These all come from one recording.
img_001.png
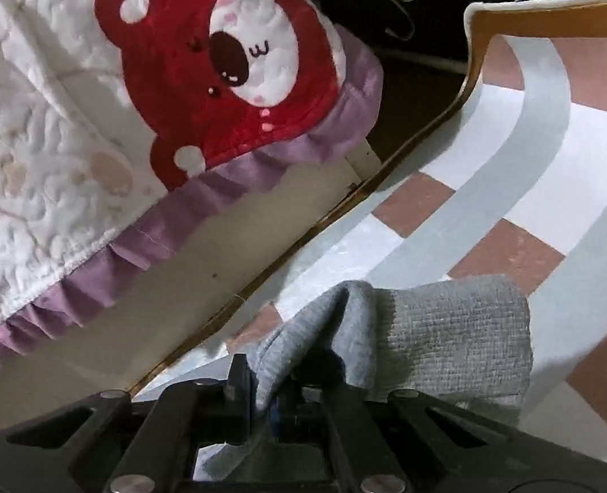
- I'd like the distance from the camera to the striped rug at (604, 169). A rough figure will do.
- about 27 centimeters
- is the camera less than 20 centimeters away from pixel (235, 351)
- nope
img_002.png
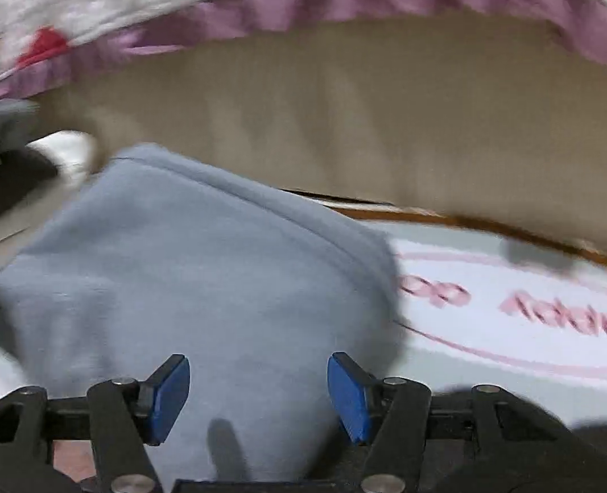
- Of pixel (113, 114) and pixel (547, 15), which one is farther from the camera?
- pixel (113, 114)
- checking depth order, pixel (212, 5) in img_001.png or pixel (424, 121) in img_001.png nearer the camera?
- pixel (212, 5) in img_001.png
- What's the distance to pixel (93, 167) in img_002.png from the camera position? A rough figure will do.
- about 55 centimeters
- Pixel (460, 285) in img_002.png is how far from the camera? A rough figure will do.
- about 31 centimeters
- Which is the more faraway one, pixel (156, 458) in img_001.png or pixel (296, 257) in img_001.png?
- pixel (296, 257) in img_001.png
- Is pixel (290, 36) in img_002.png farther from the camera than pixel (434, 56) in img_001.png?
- nope
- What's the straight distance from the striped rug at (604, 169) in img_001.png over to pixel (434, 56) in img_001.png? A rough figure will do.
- about 31 centimeters
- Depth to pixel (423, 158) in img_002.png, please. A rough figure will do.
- about 35 centimeters
